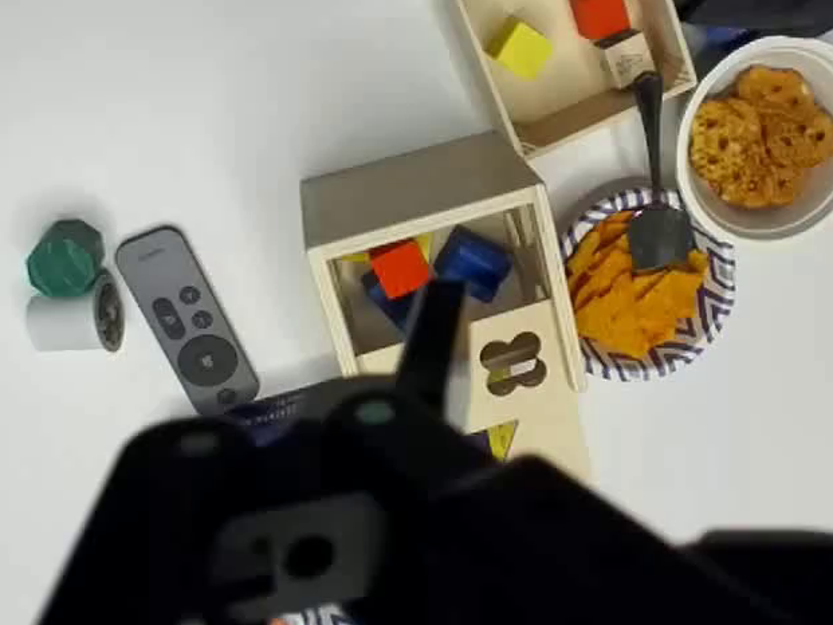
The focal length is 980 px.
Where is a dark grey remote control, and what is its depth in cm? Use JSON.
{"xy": [162, 275], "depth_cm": 65.9}
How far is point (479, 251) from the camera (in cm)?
67.1
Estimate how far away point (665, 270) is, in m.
0.728
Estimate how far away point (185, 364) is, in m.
0.679
